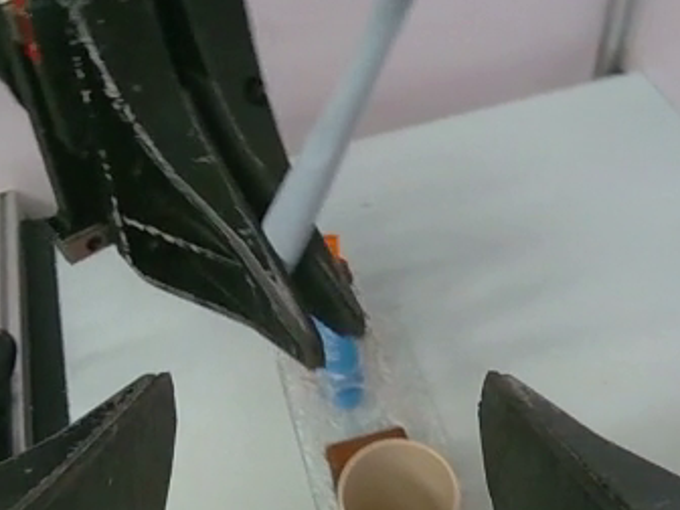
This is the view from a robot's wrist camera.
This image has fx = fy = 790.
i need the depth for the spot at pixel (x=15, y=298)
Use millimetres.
Its depth is about 786 millimetres.

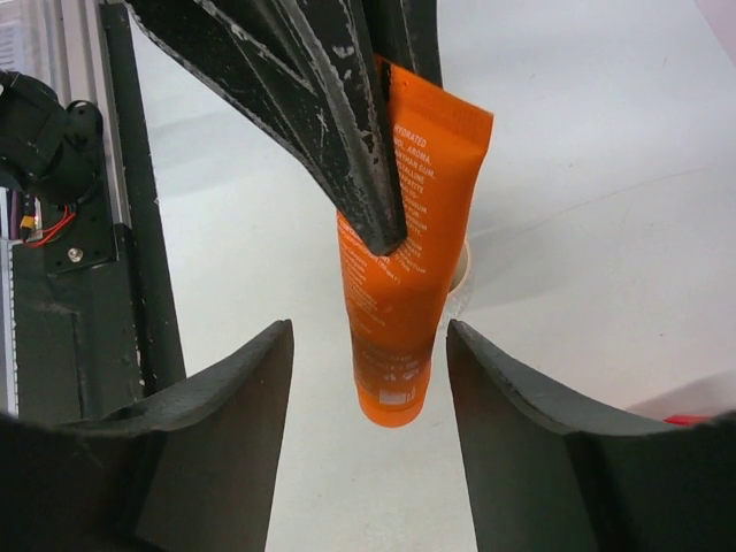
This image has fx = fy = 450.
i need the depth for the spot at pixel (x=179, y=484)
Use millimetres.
Its depth is about 64 millimetres.

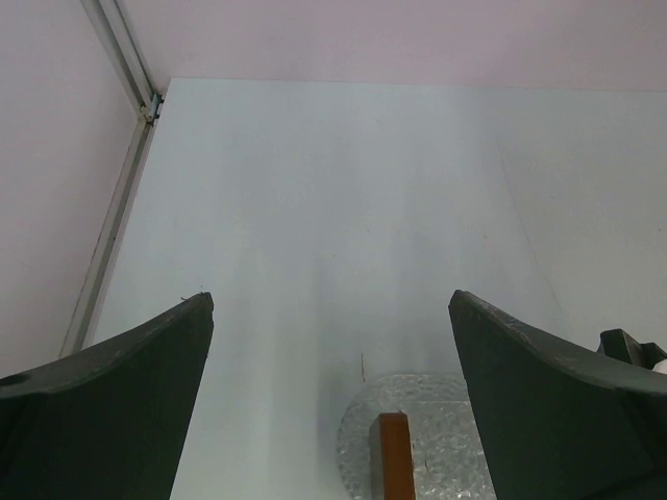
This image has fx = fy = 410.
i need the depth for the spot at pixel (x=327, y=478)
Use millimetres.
Its depth is about 314 millimetres.

